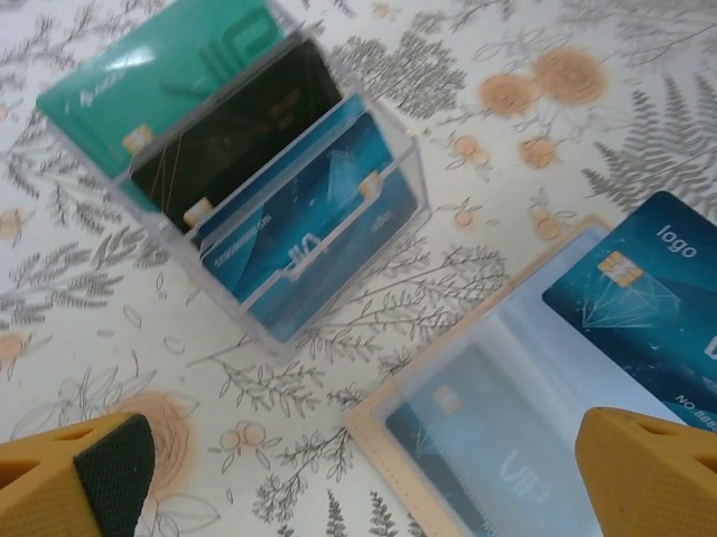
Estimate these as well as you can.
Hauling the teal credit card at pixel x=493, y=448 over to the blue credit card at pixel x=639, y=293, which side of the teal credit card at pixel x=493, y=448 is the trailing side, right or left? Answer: left
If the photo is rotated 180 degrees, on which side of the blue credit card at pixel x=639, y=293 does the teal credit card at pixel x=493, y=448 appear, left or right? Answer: right
